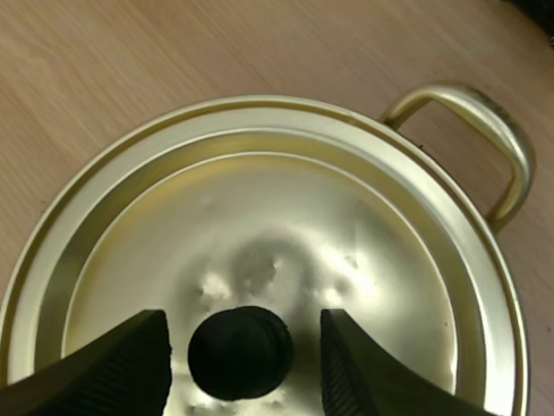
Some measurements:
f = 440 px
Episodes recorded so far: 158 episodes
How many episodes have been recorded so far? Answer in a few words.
158 episodes
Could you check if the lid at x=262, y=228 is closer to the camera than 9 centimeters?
No
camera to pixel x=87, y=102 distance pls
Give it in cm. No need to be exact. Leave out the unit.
26
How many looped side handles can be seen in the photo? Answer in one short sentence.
There is one looped side handle in view.
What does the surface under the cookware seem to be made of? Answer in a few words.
Wood or wood-look laminate
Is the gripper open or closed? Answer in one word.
Open
